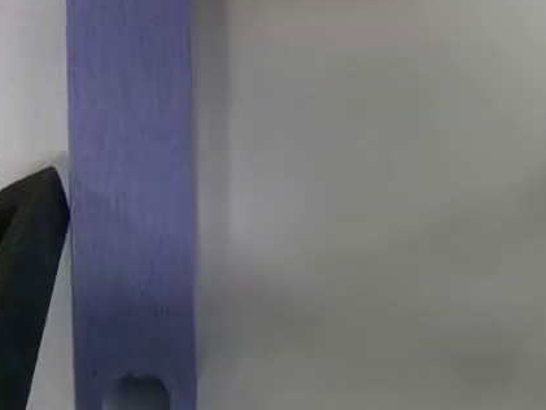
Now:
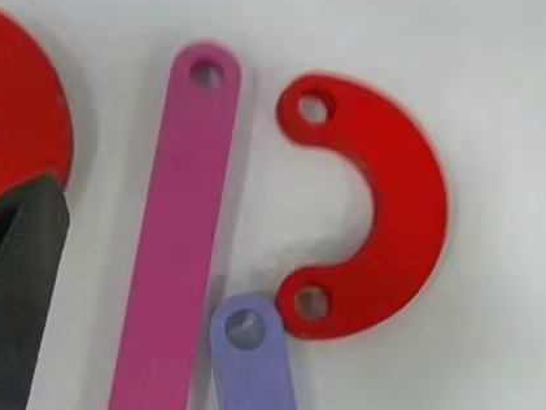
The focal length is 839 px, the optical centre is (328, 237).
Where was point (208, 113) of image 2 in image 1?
out of view
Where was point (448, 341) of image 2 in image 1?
[460, 10]
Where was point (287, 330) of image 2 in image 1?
out of view
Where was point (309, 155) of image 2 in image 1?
out of view
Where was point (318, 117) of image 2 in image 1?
out of view
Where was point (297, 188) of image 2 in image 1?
out of view
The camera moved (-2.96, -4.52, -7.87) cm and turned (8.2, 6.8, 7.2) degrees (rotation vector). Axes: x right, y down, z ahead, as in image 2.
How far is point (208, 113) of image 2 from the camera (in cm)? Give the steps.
In image 1: out of view, so can't triangulate
Depth ~ 20.9 cm
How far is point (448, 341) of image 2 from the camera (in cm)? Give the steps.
In image 1: (460, 10)
Lens distortion: small
Without the rotation = (460, 10) rotated by (-8.2, -6.8, -7.2) degrees = (336, 128)
Parallax in y = 128 - 341 = -213 px
Pixels from centre = 128 - 237 = -109 px
Depth = (focal length * move down - pixels from centre * move ahead) / parallax = (839 * (-4.52) - (-109) * (-7.87)) / (-213) = (-3792.28 - 857.83) / (-213) = -4650.11 / (-213) = 21.8 cm
